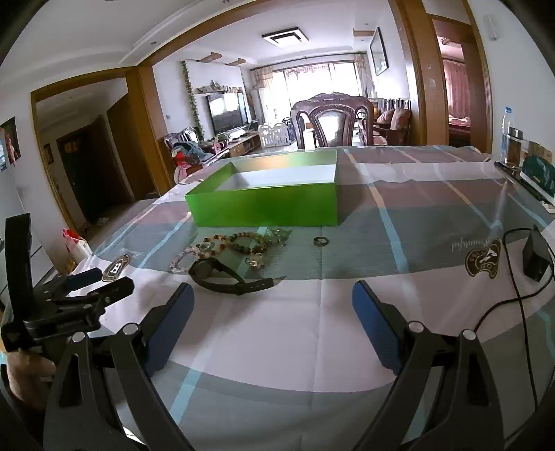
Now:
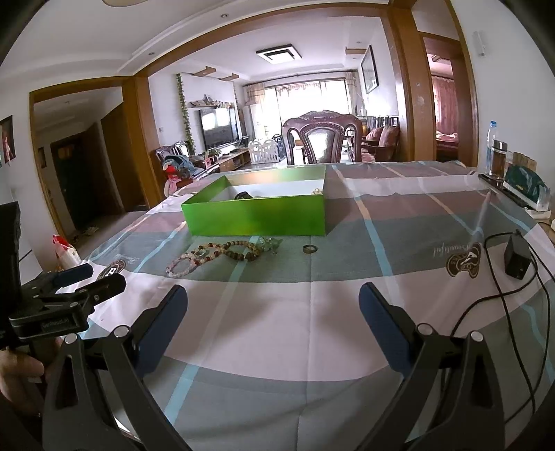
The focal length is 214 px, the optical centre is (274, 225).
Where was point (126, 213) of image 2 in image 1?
[136, 201]
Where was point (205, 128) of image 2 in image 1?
[214, 114]
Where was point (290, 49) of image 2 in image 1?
[297, 32]
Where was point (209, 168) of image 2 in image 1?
[219, 153]
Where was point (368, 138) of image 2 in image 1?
[379, 120]
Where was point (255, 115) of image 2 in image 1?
[264, 98]
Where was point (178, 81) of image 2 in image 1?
[183, 67]
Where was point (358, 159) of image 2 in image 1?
[370, 142]
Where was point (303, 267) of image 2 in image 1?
[313, 262]
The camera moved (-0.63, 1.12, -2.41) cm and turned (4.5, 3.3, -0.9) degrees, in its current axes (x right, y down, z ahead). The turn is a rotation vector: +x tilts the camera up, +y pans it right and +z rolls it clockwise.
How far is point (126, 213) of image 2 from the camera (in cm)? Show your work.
Match in image 1: (136, 201)
Lens distortion: too large to triangulate
Depth by eye ~ 347.8 cm
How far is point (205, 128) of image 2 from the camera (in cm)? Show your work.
Match in image 1: (214, 114)
Lens distortion: too large to triangulate
Depth by eye ~ 416.3 cm
